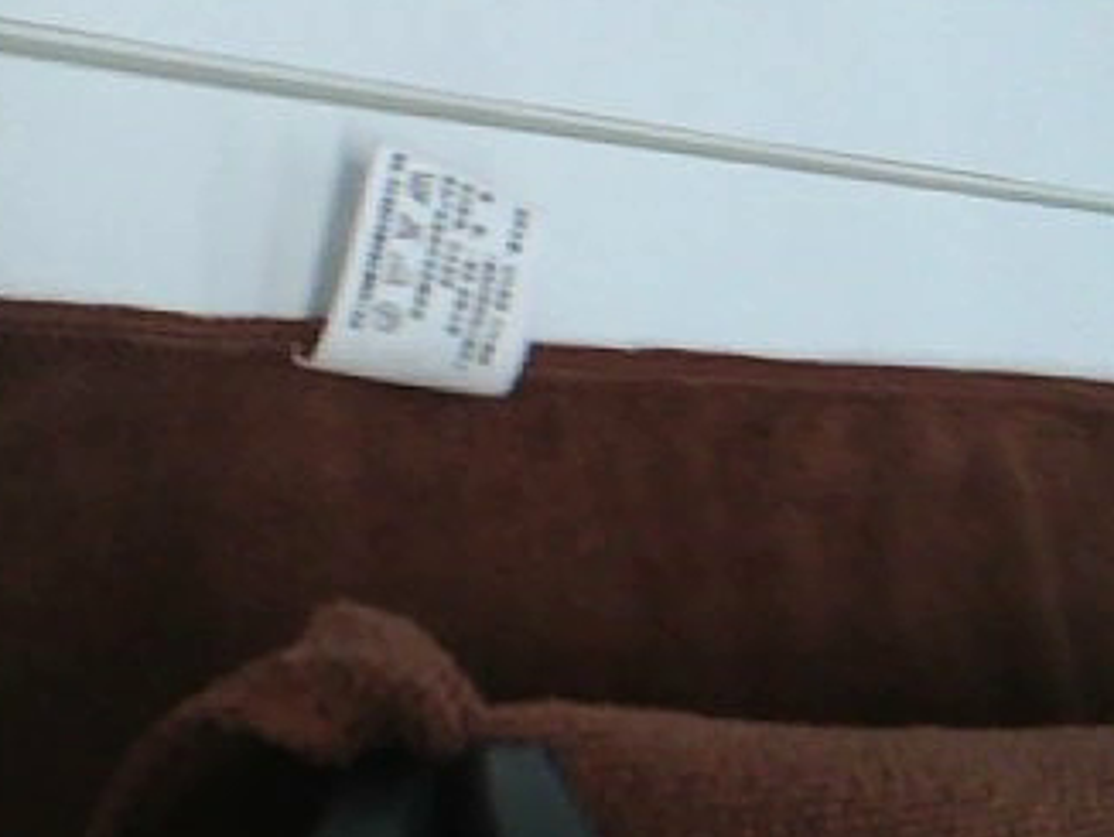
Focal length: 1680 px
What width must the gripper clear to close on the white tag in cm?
Approx. 2.5 cm.
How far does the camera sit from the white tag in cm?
Approx. 21.5 cm.
